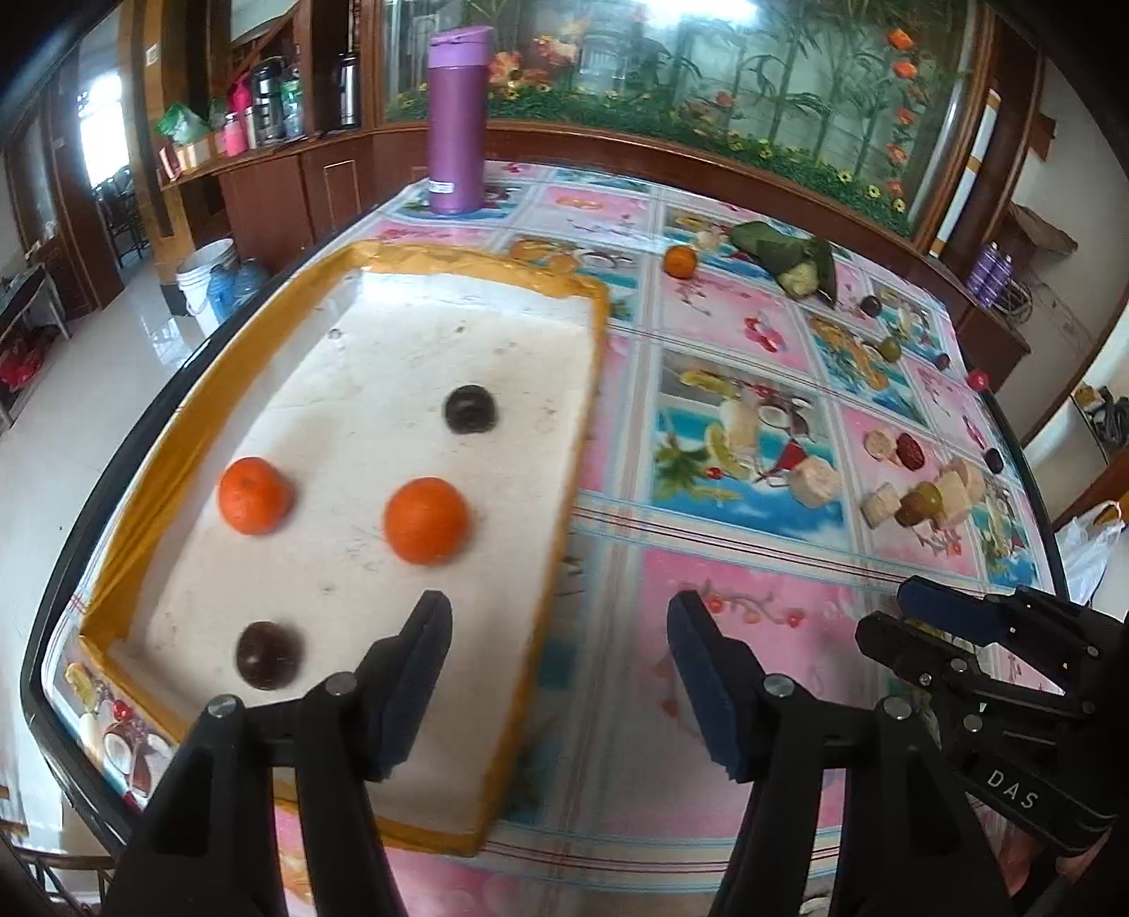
1. Edge to edge, how wide is the orange at pixel <425, 513>? Answer in a sentence.
The orange at pixel <425, 513> has a width of 3.3 centimeters.
2. For the purple tumbler at pixel <449, 166> and the orange at pixel <425, 513>, whose distance to the camera is larger? Answer in a sentence.
When the purple tumbler at pixel <449, 166> and the orange at pixel <425, 513> are compared by camera distance, the farther is the purple tumbler.
